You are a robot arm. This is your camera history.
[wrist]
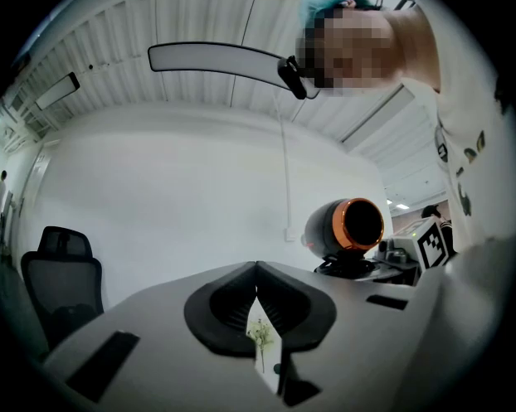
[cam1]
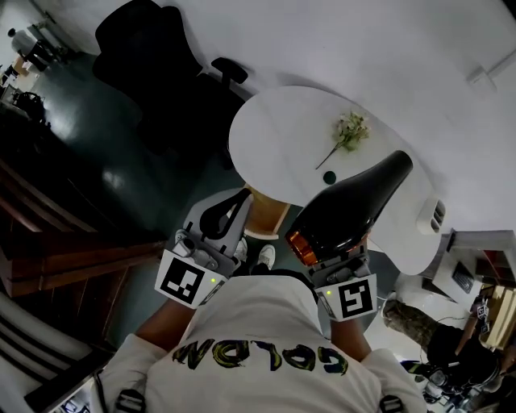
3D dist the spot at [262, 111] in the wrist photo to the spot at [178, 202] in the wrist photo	115cm
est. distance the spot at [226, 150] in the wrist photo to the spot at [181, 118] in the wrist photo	53cm
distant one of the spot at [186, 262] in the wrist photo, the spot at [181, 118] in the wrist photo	the spot at [181, 118] in the wrist photo
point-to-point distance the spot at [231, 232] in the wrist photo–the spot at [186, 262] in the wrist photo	32cm
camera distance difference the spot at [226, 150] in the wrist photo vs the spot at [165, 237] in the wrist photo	24cm
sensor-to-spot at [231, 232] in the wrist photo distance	73cm
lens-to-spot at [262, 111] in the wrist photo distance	108cm
